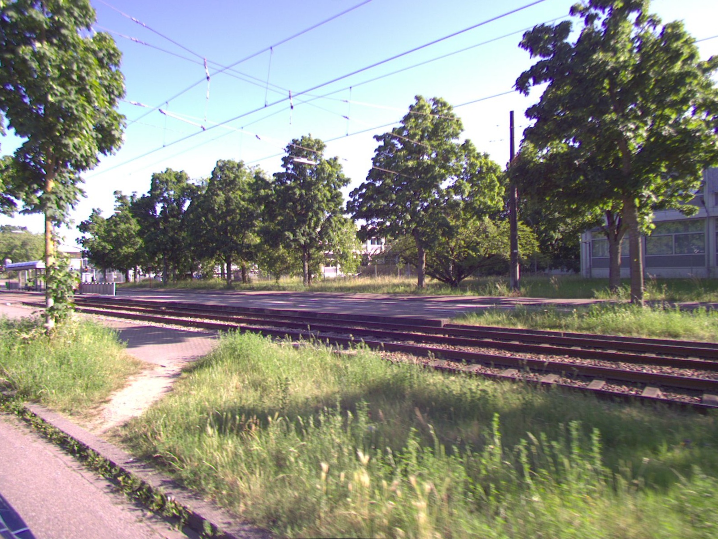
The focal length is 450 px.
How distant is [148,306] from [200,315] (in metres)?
5.91

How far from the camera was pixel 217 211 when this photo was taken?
145 feet

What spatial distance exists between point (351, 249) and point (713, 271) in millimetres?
27254

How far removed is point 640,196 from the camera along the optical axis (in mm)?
11504

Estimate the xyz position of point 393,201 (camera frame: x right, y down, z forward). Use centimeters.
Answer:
(219, -422, 2871)

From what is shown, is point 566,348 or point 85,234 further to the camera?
point 85,234

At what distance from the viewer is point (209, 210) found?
43974 millimetres

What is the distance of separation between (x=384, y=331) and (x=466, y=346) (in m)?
3.51

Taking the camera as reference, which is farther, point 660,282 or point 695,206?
point 660,282

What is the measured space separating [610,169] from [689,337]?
4563 millimetres

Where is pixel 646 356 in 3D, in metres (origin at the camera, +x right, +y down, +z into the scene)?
(5.10, 1.51, 8.22)

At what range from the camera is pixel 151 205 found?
52034 mm

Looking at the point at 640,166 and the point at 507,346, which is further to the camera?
the point at 640,166

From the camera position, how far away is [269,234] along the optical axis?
40.2 meters

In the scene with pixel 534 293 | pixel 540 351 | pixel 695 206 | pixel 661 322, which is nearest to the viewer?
pixel 540 351

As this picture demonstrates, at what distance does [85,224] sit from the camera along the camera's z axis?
7005cm

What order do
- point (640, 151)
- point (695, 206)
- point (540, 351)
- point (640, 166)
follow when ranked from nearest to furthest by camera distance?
point (540, 351) < point (640, 166) < point (640, 151) < point (695, 206)

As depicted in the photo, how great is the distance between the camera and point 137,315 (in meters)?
18.6

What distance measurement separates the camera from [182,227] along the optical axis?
178ft

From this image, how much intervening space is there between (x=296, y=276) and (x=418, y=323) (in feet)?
118

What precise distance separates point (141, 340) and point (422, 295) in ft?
70.2

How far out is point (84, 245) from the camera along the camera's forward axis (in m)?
64.9

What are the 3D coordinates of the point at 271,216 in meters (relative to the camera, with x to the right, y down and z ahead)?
(-7.82, -4.58, 39.69)
